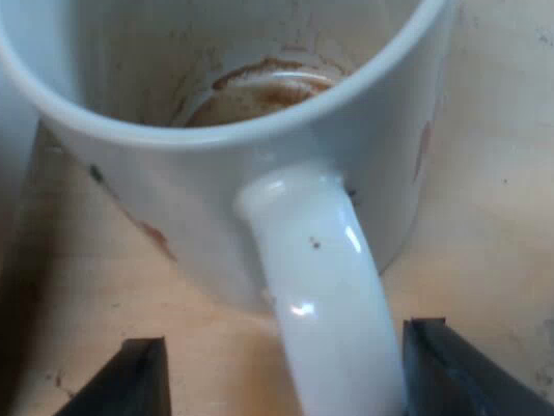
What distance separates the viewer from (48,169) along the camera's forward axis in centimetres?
20.6

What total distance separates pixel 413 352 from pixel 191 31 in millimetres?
102

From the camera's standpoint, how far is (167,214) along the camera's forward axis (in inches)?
4.54

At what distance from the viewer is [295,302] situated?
0.301 ft

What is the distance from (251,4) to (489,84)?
8.1 cm

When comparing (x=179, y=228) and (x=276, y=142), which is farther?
(x=179, y=228)

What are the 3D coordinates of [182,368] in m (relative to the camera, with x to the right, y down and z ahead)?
(-0.026, 0.044, 0.173)

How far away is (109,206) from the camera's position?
0.647 feet

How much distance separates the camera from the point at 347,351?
90 millimetres

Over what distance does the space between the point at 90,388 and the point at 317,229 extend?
0.04m

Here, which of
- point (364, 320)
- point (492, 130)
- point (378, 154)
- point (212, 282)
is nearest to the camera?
point (364, 320)

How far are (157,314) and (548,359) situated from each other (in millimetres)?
106

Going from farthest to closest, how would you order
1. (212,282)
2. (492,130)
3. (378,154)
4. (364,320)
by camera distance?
(492,130)
(212,282)
(378,154)
(364,320)

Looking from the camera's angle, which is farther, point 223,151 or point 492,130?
point 492,130

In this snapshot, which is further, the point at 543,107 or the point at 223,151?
the point at 543,107

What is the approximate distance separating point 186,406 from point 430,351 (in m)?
0.09

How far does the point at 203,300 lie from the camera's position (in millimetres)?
180

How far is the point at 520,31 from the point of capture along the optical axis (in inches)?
8.12

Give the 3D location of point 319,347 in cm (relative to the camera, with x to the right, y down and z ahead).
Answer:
(0.6, 2.0, 9.0)

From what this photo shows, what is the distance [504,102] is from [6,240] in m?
0.15

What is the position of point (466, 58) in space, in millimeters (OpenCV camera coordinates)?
(60, -47, 204)

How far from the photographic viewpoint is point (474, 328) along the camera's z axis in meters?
0.17

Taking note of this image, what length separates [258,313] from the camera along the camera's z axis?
0.573 feet
